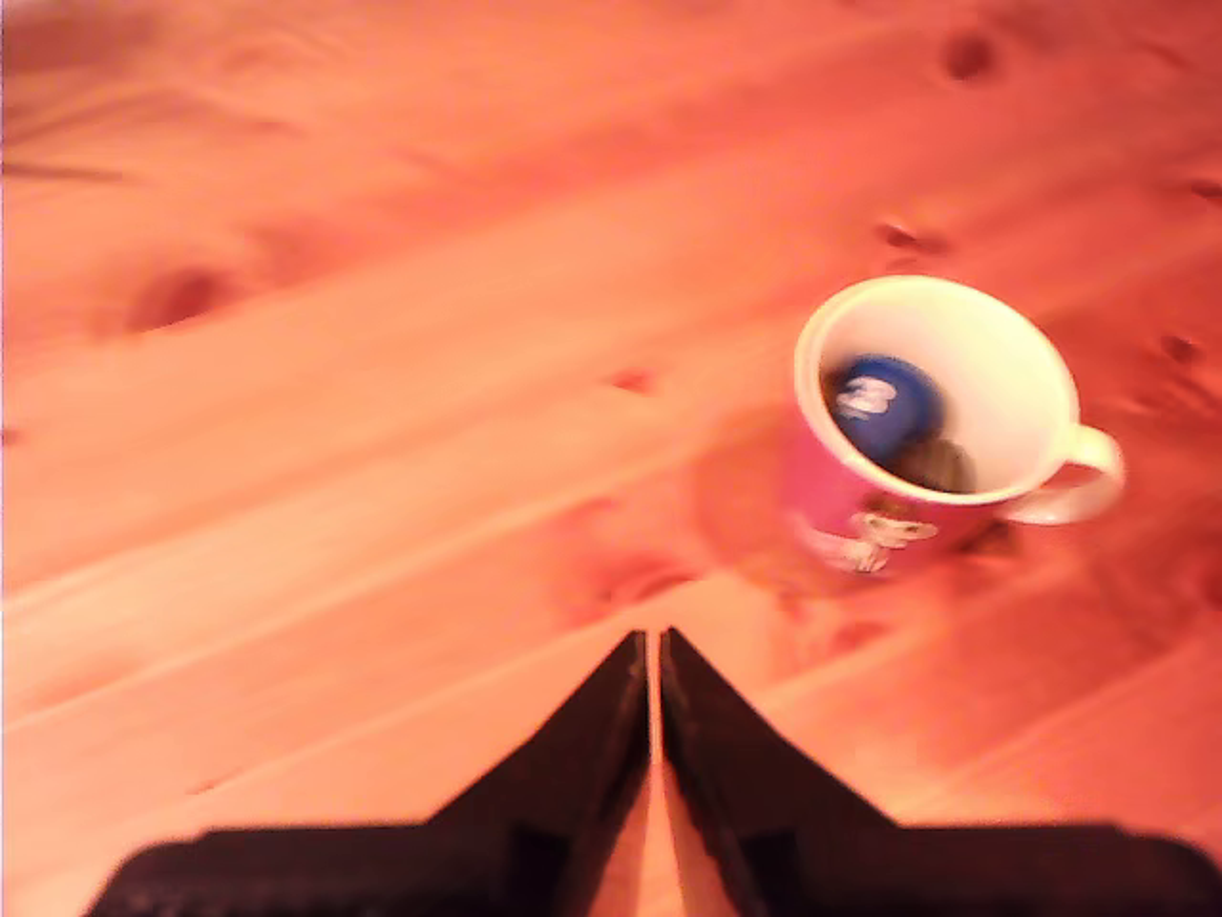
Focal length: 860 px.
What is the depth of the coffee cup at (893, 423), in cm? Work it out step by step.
Real size ~ 8.6 cm
Edge pixels: (796, 452), (1069, 373)
Apparent size = sqrt((1069 - 796)**2 + (452 - 373)**2) = 284 px
Distance = focal length * real size / apparent size = 860 * 8.6 / 284 = 26.0 cm
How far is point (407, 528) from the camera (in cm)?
32.6
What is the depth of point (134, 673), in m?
0.30
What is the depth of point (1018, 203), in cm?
41.4
